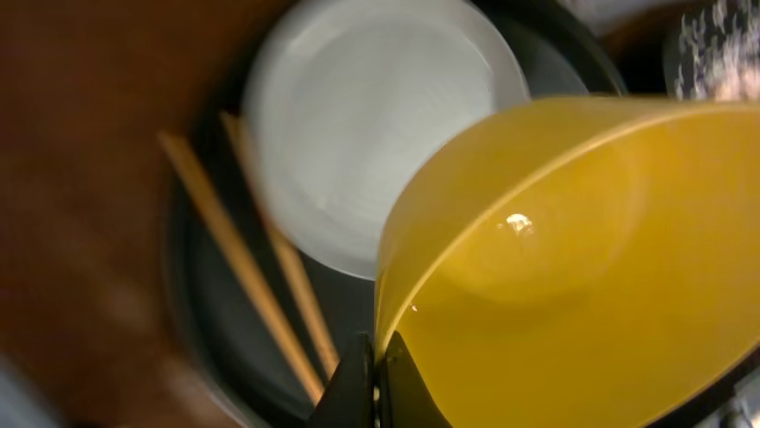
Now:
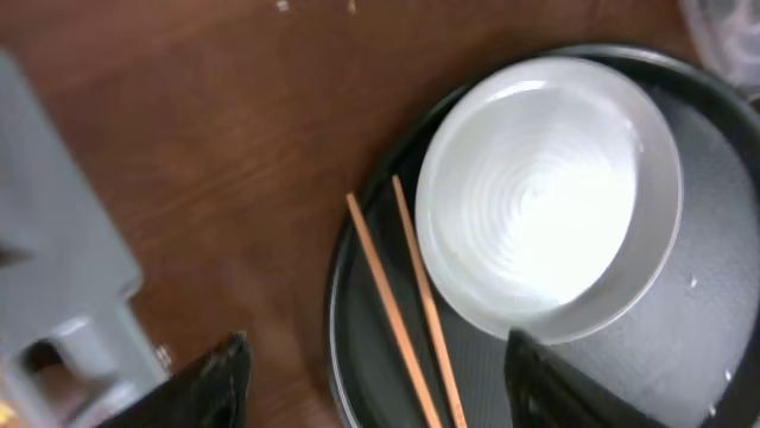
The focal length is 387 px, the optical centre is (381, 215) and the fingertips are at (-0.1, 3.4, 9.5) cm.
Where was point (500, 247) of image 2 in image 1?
[362, 191]
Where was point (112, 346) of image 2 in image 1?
out of view
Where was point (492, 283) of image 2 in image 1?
[361, 228]
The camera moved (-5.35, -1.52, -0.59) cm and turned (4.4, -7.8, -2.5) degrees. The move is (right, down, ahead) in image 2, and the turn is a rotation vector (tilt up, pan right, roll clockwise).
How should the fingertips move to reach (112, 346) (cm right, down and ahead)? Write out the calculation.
In image 1: out of view, so can't triangulate
Depth ≈ 19.6 cm
Right of the camera ≈ -13.8 cm
Down from the camera ≈ 6.7 cm
From the fingertips = (right, down, depth) - fingertips = (-13.8, 6.7, 19.6) - (-0.1, 3.4, 9.5) = (-13.7, 3.3, 10.1) cm
Would the fingertips close on that exact spot? no
